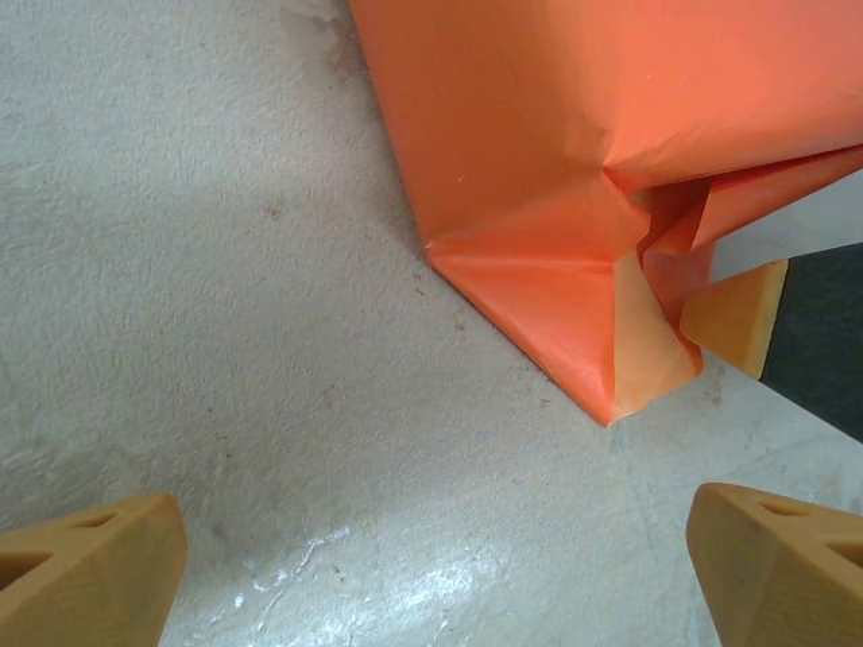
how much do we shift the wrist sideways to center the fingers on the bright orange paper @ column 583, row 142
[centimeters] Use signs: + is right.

2.5

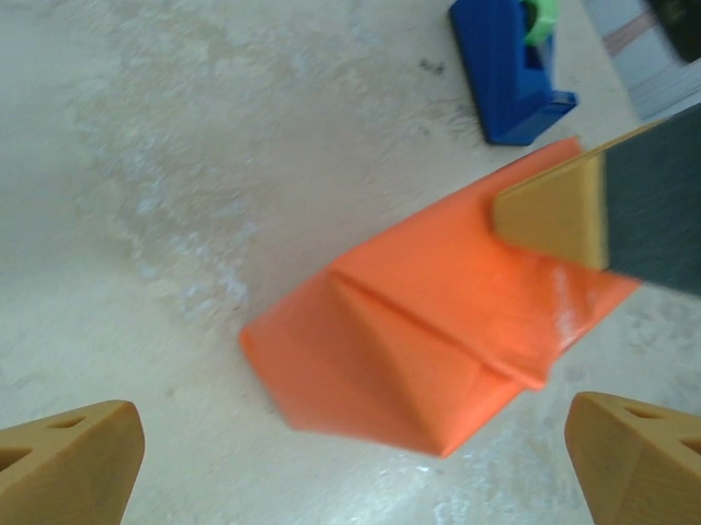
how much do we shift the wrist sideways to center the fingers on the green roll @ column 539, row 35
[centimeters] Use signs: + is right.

16.7

